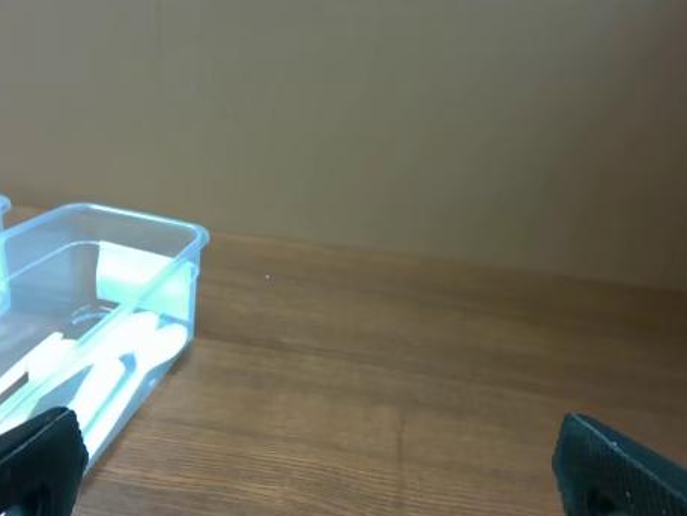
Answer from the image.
(1) I want to know how far the point at (319, 367) is from the point at (274, 212).
Options: 13.1 cm | 26.7 cm
Solution: 26.7 cm
(2) What's the distance to the point at (122, 384) from the camera position?
Options: 44.5 cm | 31.4 cm | 89.0 cm | 62.9 cm
Solution: 31.4 cm
(3) Please tell me the depth of the point at (403, 196) as seen from the camera.
Options: 106.0 cm | 61.0 cm
Solution: 61.0 cm
(4) Tell me if the point at (393, 259) is farther away than the point at (319, 367).
Options: Yes | No
Solution: Yes
(5) how far is it the point at (241, 94) to the point at (122, 384)
Options: 20.6 cm | 62.8 cm | 36.0 cm | 109.6 cm
Solution: 36.0 cm
(6) From where this photo was taken, how far away is the point at (274, 212)?
Options: 39.5 cm | 151.6 cm | 61.9 cm | 96.9 cm
Solution: 61.9 cm
(7) From this vantage point, how far off is the point at (579, 92)?
Options: 94.6 cm | 55.3 cm
Solution: 55.3 cm
(8) Estimate how far from the lens the point at (241, 94) is.
Options: 83.0 cm | 55.0 cm
Solution: 55.0 cm
